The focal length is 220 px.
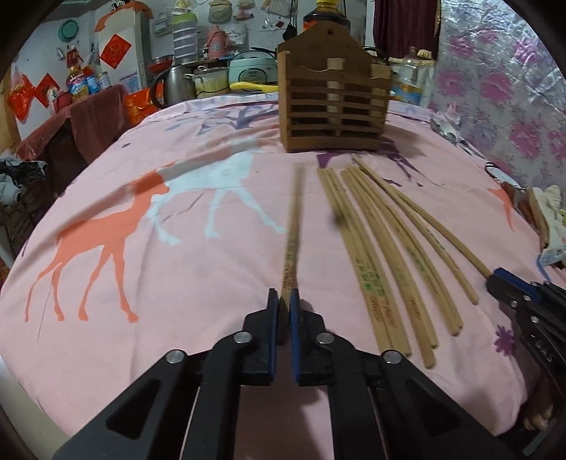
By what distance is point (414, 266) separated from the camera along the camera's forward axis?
5.67 inches

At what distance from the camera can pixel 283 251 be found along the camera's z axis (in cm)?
15.5

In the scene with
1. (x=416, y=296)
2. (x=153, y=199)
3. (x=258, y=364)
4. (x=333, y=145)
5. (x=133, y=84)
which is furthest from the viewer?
(x=133, y=84)

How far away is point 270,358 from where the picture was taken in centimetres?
7.1

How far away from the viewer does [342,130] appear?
26.2cm

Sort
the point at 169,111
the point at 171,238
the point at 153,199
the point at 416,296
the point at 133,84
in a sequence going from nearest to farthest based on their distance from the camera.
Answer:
the point at 416,296 → the point at 171,238 → the point at 153,199 → the point at 169,111 → the point at 133,84

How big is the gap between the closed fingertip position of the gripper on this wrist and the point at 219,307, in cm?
4.0

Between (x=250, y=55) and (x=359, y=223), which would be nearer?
(x=359, y=223)

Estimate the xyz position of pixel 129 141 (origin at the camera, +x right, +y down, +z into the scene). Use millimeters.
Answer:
(-352, -226, 364)

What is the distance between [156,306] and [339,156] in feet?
0.818

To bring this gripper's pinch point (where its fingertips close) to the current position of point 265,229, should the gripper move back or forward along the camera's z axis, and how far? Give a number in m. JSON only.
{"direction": "forward", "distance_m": 0.039}

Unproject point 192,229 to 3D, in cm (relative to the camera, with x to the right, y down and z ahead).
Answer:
(-7.6, -0.9, 16.9)

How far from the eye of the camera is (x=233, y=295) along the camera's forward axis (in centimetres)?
12.9

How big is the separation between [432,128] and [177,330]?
65.2cm

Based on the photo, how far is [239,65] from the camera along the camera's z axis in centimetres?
67.1

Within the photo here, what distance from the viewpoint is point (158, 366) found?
0.189 ft

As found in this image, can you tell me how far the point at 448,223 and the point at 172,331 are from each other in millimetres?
256

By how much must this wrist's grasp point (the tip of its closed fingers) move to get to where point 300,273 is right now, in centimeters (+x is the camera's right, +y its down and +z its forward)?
(1.1, -1.3, 1.1)

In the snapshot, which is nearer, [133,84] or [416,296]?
[416,296]

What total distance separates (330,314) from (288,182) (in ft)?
0.463

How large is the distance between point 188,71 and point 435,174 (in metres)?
1.026

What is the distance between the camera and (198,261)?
0.482ft

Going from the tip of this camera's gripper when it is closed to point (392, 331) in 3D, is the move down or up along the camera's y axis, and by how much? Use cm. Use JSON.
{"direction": "down", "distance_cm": 1.9}

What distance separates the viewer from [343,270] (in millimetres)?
144

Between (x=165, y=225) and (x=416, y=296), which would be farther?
(x=165, y=225)

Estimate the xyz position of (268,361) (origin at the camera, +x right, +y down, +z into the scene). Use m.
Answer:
(-0.006, 0.043, 0.070)

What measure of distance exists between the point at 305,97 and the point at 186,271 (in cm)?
22.8
